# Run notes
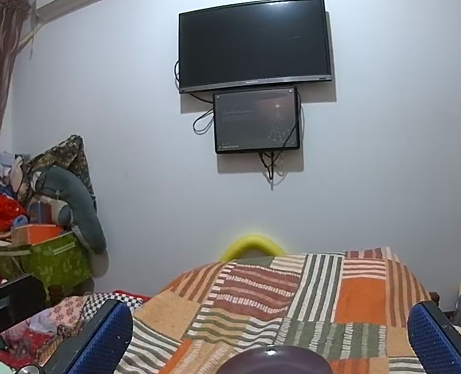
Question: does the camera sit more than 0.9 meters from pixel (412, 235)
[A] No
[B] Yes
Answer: B

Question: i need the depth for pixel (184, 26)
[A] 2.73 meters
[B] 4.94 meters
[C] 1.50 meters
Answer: C

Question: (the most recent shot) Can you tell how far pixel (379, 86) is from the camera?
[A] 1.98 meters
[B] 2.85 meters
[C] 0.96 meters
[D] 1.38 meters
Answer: D

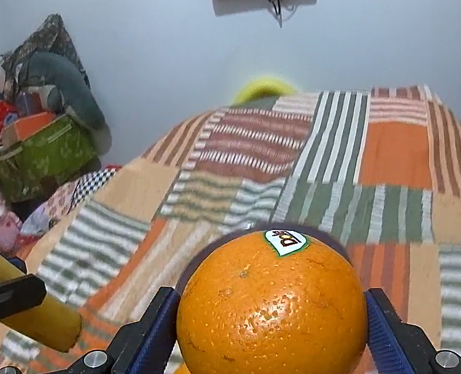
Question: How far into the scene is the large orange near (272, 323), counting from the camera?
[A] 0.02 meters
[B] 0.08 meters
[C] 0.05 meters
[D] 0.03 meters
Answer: B

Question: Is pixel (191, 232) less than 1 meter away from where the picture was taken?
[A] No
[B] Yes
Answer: B

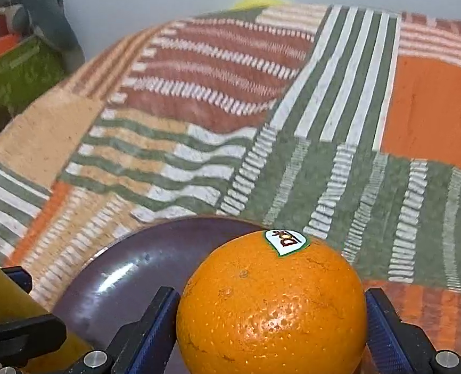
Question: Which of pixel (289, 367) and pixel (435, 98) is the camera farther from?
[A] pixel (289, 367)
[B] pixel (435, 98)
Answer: B

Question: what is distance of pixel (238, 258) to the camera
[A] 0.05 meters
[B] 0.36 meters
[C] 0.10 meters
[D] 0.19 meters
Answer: C

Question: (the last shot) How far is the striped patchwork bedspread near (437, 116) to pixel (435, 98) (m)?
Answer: 0.03 meters

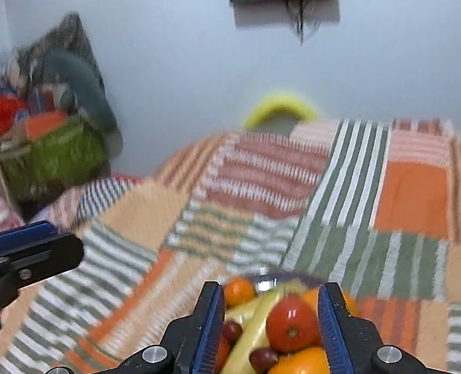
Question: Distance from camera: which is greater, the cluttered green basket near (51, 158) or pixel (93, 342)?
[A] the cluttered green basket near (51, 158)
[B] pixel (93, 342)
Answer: A

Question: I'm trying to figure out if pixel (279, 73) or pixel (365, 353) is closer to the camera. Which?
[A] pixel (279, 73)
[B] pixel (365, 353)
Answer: B

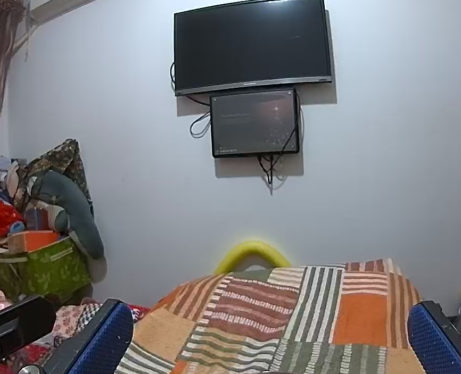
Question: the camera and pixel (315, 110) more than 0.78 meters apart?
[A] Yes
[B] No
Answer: A

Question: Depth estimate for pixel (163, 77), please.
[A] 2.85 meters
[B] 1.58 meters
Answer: B

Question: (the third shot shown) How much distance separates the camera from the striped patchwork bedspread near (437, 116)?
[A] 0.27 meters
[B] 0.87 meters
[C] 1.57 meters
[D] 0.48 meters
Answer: A

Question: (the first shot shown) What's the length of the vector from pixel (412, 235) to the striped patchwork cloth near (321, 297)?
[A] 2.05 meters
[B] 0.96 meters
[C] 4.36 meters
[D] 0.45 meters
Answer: B

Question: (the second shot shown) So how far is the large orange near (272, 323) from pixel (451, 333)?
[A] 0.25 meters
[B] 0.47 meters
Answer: A

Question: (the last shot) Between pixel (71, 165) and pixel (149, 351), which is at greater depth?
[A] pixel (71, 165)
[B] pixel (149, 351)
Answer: A

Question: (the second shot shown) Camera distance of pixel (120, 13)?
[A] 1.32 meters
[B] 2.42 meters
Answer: A

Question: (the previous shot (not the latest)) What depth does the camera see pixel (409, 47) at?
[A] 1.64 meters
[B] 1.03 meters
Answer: B

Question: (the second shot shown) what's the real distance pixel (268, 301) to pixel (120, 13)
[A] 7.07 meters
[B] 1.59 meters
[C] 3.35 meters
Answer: B

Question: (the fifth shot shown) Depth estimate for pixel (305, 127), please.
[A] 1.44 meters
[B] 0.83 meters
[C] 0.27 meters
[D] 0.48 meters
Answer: A

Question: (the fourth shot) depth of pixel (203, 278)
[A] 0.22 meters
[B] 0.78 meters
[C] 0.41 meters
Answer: C

